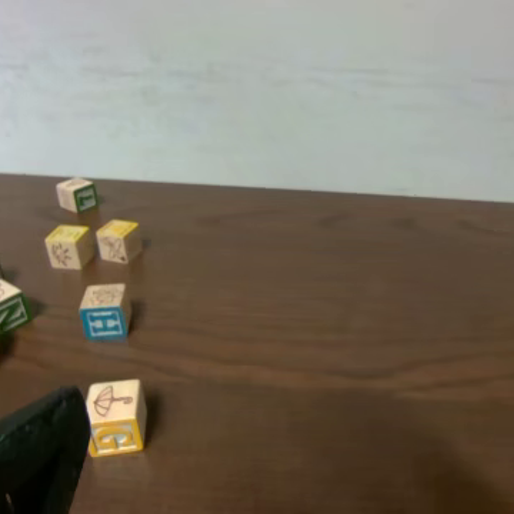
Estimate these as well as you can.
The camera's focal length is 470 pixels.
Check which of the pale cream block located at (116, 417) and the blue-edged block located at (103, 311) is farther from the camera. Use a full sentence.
Comparing the pale cream block located at (116, 417) with the blue-edged block located at (103, 311), the object at greater depth is the blue-edged block.
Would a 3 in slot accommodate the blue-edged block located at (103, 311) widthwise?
yep
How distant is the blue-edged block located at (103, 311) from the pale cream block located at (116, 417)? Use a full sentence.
The Euclidean distance from the pale cream block located at (116, 417) to the blue-edged block located at (103, 311) measures 10.8 cm.
